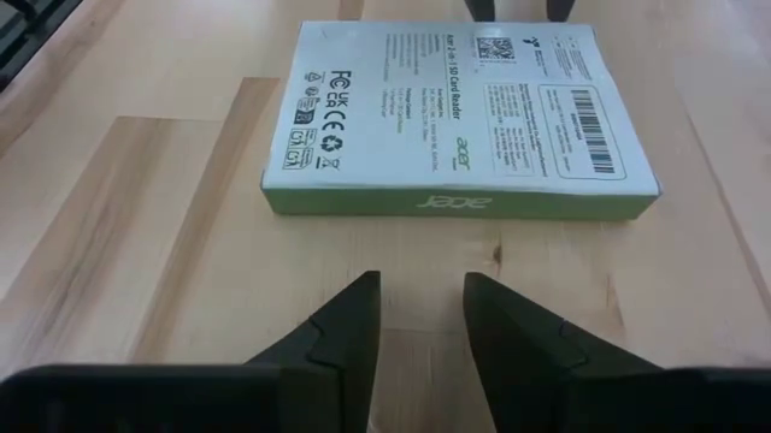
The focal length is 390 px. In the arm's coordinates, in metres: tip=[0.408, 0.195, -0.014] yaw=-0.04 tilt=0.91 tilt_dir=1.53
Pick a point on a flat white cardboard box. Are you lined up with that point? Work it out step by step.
Flat white cardboard box: at (458, 120)
Spot straight below the gripper: (424, 286)
Offset right in the picture ≈ 0.010 m
Offset up in the picture ≈ 0.045 m
Picture right, in the arm's axes = (cos(yaw), sin(yaw)) = (cos(-0.04), sin(-0.04)) = (0.999, -0.040)
Picture up, in the arm's axes = (-sin(yaw), cos(yaw)) = (0.040, 0.999)
Move = offset right * picture right + offset up * picture up = 0.010 * (0.999, -0.040) + 0.045 * (0.040, 0.999) = (0.012, 0.045) m
Goal = tip + move = (0.408, 0.195) + (0.012, 0.045) = (0.420, 0.240) m
Length of the move = sqrt(0.012^2 + 0.045^2) = 0.047 m
Lined up (within 0.02 m)? 0.047 >= 0.02, so no
